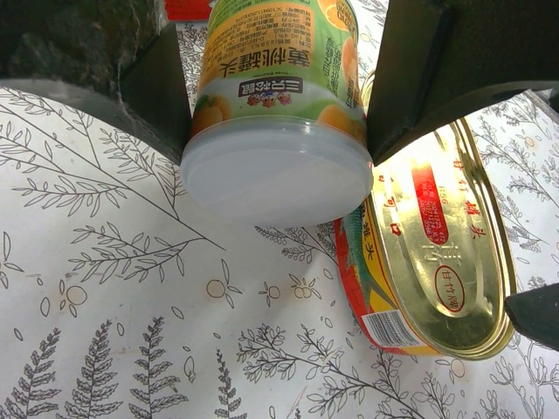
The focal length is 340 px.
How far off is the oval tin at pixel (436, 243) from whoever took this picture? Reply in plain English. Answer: The z-distance from the camera to the oval tin at pixel (436, 243) is 15.2 centimetres.
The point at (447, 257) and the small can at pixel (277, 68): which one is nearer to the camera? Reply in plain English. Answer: Out of the point at (447, 257) and the small can at pixel (277, 68), closest to the camera is the small can at pixel (277, 68).
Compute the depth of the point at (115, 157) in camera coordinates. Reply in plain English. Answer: The distance from the camera to the point at (115, 157) is 16.1 centimetres.
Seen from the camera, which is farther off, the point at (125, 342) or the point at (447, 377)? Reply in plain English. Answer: In this photo, of the point at (125, 342) and the point at (447, 377), the more distant one is the point at (447, 377).
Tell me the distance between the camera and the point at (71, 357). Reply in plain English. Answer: From the viewpoint of this photo, the point at (71, 357) is 12.7 centimetres away.
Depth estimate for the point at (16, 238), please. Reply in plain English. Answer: The estimated depth of the point at (16, 238) from the camera is 13.5 centimetres.
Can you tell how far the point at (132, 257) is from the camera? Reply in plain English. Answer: From the viewpoint of this photo, the point at (132, 257) is 14.7 centimetres away.
